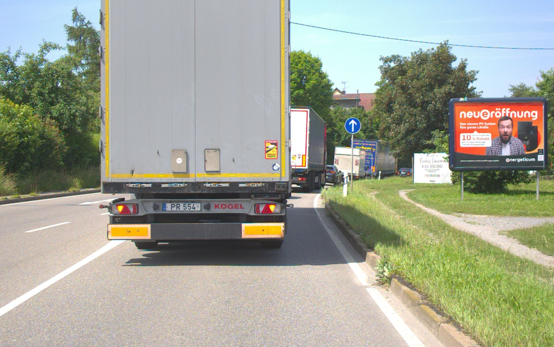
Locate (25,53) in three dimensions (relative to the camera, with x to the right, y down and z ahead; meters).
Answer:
(-11.00, -5.19, 43.65)

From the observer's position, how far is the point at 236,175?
518 inches

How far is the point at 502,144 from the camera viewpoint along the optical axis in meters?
39.3

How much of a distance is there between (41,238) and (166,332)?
9.75 m

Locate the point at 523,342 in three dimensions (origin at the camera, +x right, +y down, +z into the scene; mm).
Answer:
(1752, 1187, 7096)

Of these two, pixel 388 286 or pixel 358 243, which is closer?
pixel 388 286

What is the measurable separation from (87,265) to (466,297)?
20.9ft

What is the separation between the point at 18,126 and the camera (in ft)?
115

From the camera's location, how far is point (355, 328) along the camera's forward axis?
8.94 m

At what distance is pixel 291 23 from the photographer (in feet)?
43.3

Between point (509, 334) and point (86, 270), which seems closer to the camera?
point (509, 334)

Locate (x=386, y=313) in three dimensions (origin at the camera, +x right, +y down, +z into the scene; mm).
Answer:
(1061, 1345, 9645)

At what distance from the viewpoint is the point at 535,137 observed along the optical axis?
39.3 metres

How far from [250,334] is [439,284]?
92.4 inches

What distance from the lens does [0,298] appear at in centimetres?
1060

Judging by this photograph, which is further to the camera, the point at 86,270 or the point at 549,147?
the point at 549,147

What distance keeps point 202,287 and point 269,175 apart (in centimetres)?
229

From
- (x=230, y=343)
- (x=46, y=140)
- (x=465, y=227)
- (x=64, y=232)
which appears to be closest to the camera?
(x=230, y=343)

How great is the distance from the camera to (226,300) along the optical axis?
10.4 metres

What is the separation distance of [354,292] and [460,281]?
1.50 metres

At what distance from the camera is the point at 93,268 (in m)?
13.4

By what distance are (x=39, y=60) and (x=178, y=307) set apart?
34.8 meters

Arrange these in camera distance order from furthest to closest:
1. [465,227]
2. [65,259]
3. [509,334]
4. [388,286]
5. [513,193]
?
[513,193] > [465,227] > [65,259] > [388,286] > [509,334]
